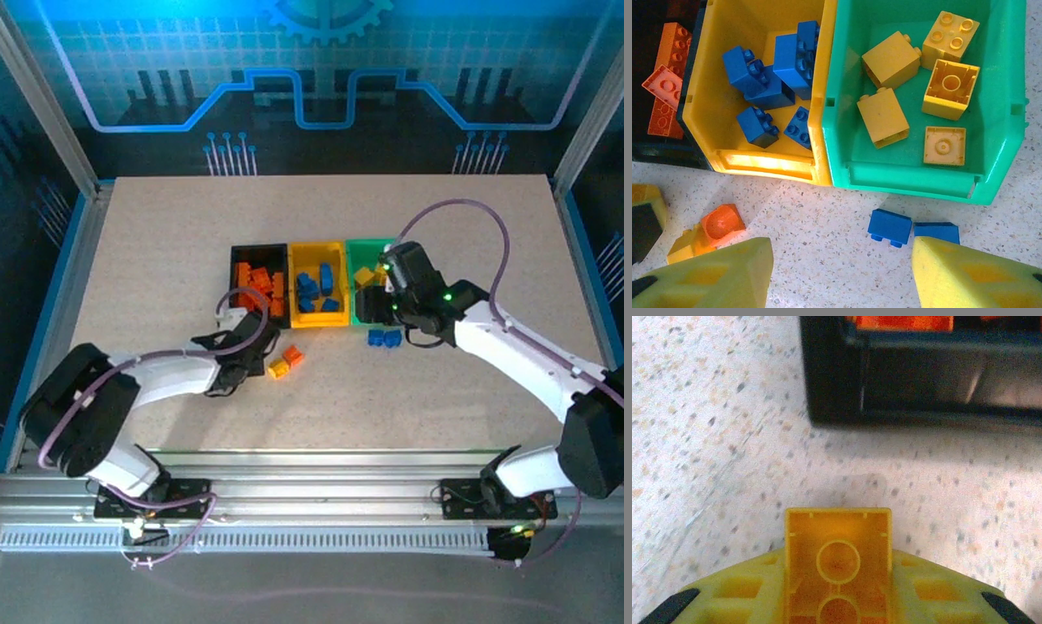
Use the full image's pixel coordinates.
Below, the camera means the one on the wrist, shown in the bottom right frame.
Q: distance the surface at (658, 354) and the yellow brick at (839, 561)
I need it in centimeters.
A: Estimated: 11.7cm.
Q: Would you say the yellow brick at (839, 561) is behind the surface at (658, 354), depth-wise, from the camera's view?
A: No.
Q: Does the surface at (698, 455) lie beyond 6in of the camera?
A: No.
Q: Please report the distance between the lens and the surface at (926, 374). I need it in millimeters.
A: Its depth is about 64mm.
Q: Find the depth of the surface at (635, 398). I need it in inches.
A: Approximately 4.3in.
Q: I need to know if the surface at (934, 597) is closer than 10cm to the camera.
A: Yes.
